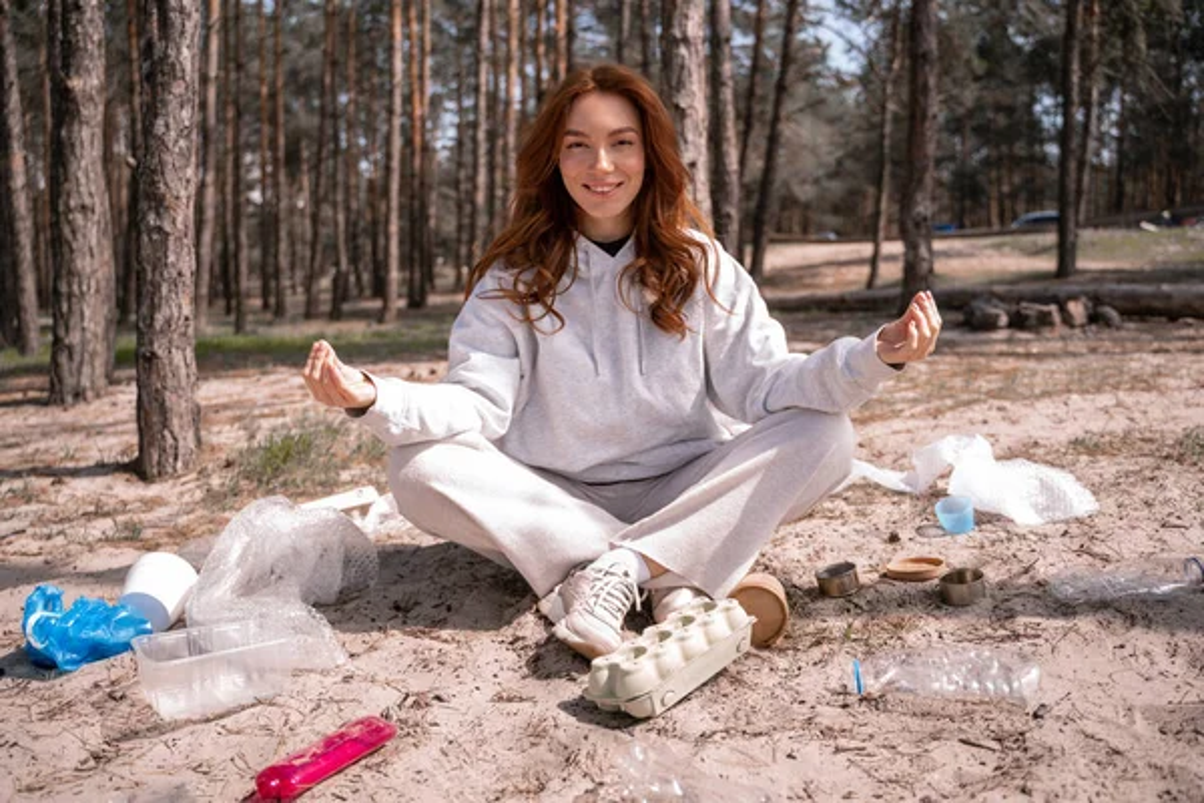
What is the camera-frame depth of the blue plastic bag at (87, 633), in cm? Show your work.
Opposite edges: (24, 602), (150, 633)
True size parallel to the image plane ≈ 36.4 cm
Apparent size = √((150 - 24)² + (633 - 602)²) = 130 px
Focal length ≈ 1000 px
Distance = focal length × true size / apparent size = 1000 × 36.4 / 130 = 280.0 cm
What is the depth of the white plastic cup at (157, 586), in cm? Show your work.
Opposite edges: (184, 559), (153, 629)
True size parallel to the image plane ≈ 23.3 cm
Apparent size = √((184 - 153)² + (629 - 559)²) = 77 px
Distance = focal length × true size / apparent size = 1000 × 23.3 / 77 = 302.6 cm
